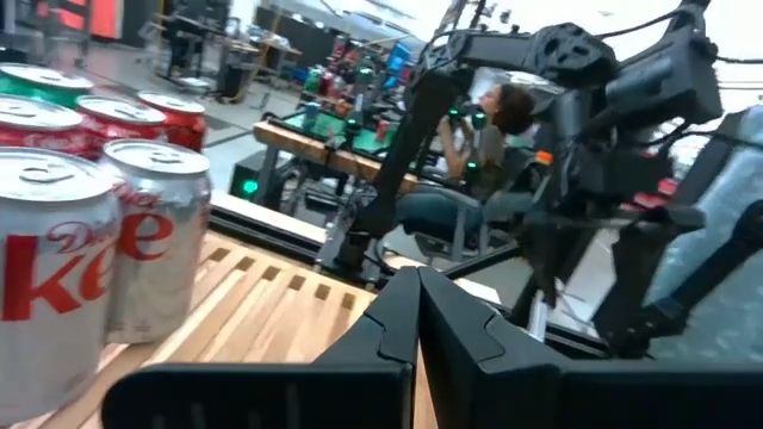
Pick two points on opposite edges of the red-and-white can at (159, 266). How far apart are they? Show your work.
Real span ≈ 13.2 cm
Opposite edges: (154, 141), (162, 336)
Apparent span = sqrt((162 - 154)^2 + (336 - 141)^2) = 195 px
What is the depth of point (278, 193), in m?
2.343
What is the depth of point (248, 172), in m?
2.161
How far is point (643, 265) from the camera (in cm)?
35.9
